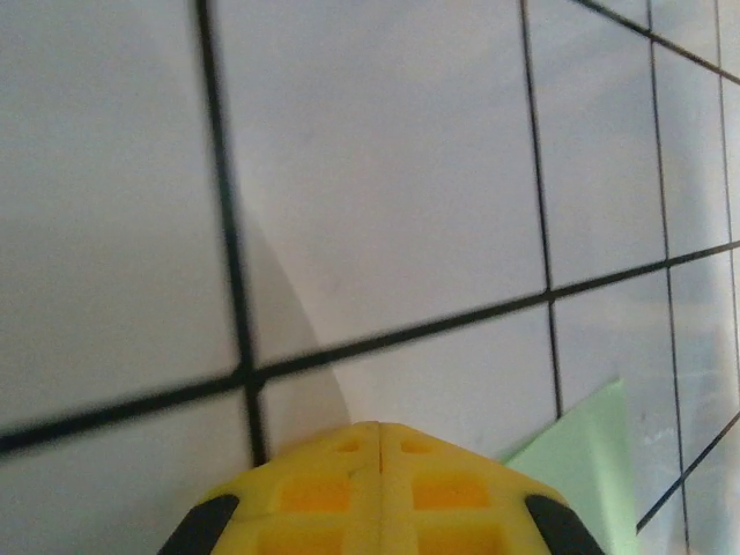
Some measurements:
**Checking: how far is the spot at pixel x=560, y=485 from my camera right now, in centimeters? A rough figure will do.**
14

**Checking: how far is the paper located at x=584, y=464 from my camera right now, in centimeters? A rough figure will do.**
15

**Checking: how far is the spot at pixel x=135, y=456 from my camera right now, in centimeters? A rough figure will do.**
7

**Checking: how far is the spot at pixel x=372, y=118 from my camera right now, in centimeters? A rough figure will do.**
10

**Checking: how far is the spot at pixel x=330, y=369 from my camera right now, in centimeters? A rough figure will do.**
9

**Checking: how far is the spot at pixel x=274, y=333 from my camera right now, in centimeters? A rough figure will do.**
8

